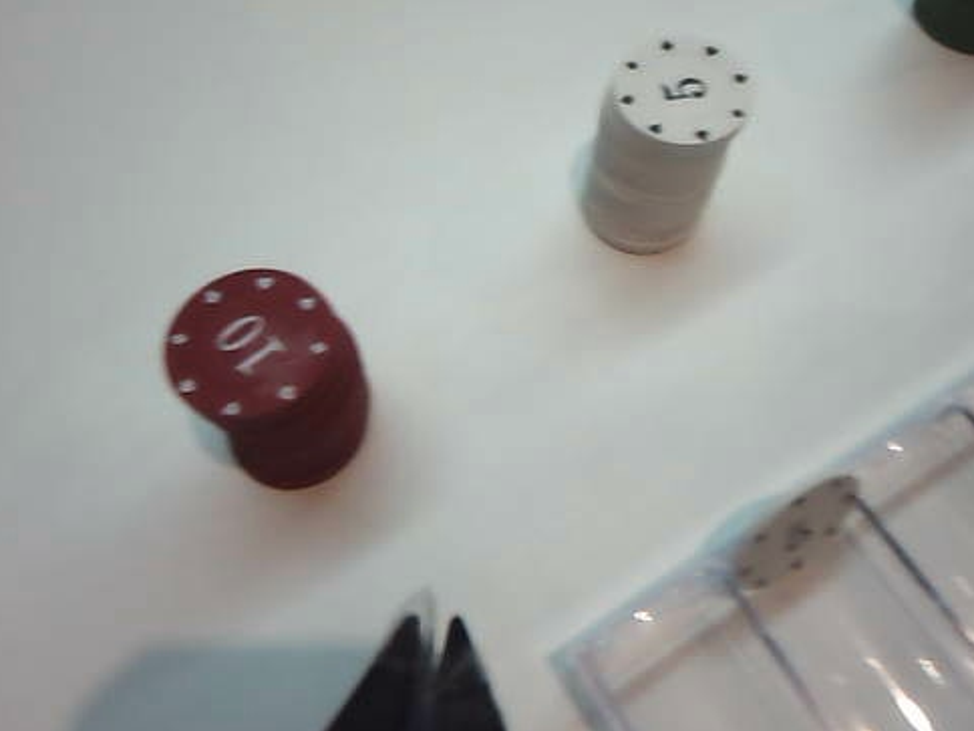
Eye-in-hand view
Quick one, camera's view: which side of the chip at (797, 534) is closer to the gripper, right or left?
Left
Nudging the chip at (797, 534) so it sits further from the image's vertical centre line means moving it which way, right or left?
Right
